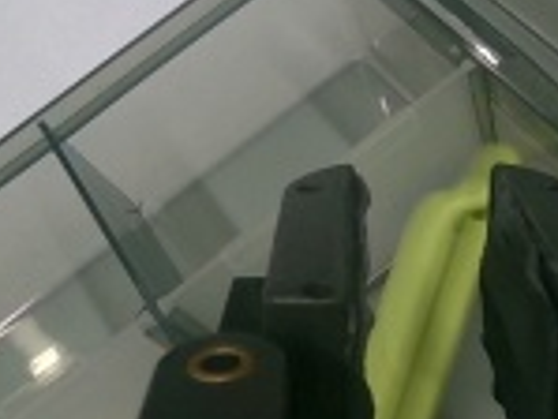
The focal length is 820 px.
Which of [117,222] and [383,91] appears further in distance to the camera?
[383,91]

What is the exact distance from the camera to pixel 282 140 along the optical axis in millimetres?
181

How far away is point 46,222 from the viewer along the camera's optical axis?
166 millimetres

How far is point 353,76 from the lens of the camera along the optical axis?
0.181 m

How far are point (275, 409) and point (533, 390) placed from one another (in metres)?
0.027

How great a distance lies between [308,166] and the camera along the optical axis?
0.178 m

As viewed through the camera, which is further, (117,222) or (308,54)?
(308,54)

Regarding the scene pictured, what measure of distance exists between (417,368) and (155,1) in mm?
133

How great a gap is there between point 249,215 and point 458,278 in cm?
6.2

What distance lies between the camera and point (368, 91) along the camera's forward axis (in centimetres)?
18.0

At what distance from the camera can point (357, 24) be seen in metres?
0.171

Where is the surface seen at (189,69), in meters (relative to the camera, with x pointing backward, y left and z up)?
(-0.155, 0.017, 0.027)

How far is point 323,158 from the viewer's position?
0.585ft

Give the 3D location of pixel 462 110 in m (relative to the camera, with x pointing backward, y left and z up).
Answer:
(-0.128, -0.030, 0.016)

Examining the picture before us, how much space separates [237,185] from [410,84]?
0.143 feet

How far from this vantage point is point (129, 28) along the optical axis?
21.6 cm

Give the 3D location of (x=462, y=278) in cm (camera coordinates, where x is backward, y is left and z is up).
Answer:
(-12.7, -2.9, -1.1)

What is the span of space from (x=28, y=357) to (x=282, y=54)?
8.4cm

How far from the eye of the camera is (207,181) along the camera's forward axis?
0.598 feet
